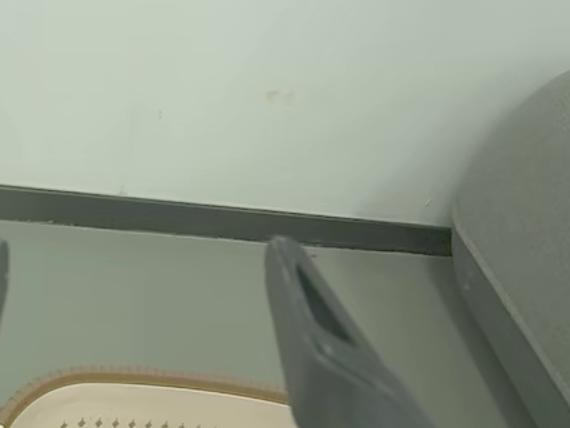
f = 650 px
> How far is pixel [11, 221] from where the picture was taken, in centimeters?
Approx. 70.4 centimeters
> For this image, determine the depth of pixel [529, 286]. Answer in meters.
Approx. 0.665 meters
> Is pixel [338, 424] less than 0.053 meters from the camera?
No
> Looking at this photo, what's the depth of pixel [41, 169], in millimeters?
Approx. 685 millimeters
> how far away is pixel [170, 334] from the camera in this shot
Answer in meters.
Approx. 0.657 meters
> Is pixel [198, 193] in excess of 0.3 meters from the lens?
Yes
